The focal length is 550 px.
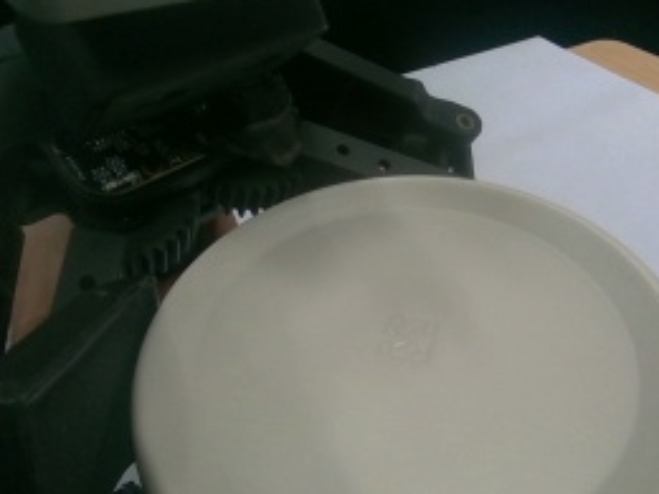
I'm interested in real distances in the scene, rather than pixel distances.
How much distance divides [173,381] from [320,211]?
3.7 cm

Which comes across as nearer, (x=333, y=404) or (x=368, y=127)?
(x=333, y=404)

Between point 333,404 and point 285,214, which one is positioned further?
point 285,214

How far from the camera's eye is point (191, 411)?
6.9 centimetres

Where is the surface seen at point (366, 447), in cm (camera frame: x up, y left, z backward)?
(-2.4, -0.4, -6.4)

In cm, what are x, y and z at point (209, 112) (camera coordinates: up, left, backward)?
(2.6, 2.3, -10.9)

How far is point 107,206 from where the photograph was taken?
102mm

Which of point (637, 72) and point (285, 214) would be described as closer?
point (285, 214)

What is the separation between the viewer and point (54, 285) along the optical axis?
10.5 centimetres

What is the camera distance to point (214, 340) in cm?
7.7

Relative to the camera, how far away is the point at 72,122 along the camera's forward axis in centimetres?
9.2

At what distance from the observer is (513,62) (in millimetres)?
527

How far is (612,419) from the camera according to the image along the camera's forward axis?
6.4 centimetres

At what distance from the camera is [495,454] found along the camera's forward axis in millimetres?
62

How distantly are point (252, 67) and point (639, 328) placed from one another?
0.240 ft

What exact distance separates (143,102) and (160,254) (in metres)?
0.032

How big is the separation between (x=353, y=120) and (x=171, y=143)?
4.4 centimetres

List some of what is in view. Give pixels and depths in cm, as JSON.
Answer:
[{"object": "lid", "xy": [404, 345], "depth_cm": 7.4}]
